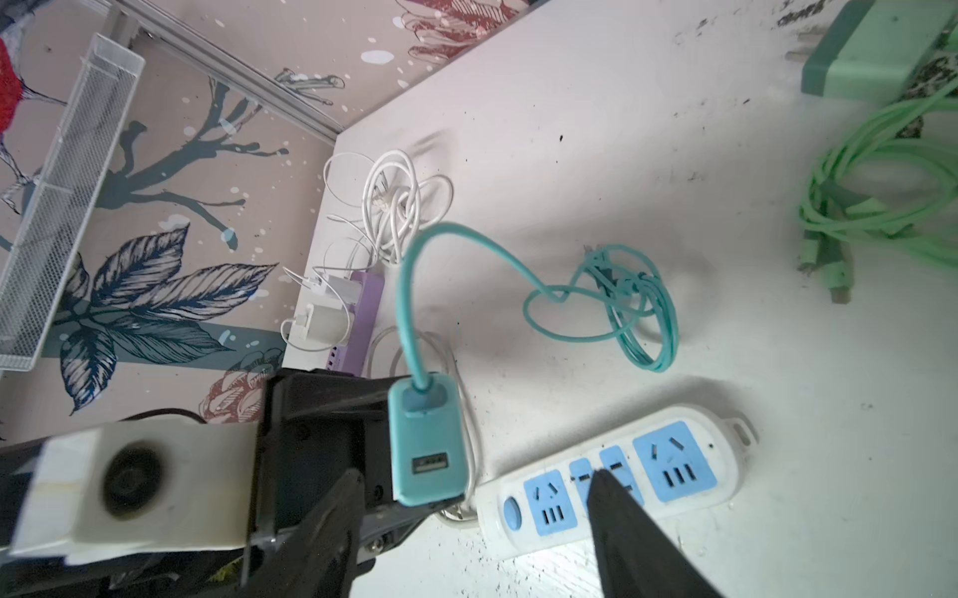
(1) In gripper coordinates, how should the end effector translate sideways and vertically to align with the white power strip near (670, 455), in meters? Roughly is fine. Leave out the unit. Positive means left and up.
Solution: (-0.12, -0.08)
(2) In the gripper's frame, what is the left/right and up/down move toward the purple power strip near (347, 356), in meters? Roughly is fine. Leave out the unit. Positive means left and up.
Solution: (+0.18, -0.20)
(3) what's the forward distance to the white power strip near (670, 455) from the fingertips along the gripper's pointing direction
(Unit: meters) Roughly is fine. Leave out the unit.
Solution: 0.07
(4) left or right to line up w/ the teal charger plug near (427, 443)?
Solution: left
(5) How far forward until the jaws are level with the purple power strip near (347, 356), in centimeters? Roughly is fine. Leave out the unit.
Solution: 33
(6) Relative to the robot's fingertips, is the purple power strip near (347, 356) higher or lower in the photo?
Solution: Higher
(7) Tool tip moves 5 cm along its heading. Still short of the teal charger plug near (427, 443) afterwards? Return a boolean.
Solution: False
